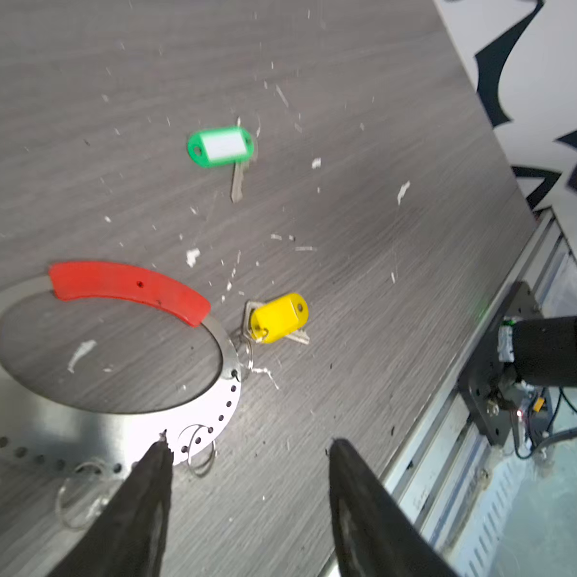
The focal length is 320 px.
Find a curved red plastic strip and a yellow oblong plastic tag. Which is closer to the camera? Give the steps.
Curved red plastic strip: pixel (129, 292), depth ≈ 16.8 cm
Yellow oblong plastic tag: pixel (278, 318), depth ≈ 21.0 cm
Compare the depths: 16.8 < 21.0
Answer: curved red plastic strip
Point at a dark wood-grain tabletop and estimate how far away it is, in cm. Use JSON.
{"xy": [25, 149], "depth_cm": 16.0}
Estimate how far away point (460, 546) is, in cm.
25.1
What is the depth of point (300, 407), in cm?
20.9
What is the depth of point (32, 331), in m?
0.146
